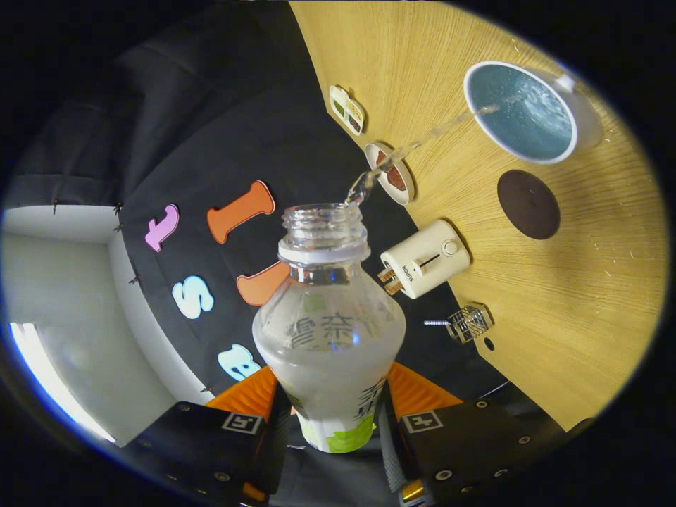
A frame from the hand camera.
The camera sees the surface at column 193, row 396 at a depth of 967 millimetres.
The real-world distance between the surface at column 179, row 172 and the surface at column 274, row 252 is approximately 666 millimetres.
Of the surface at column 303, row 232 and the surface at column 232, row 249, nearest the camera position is the surface at column 303, row 232.
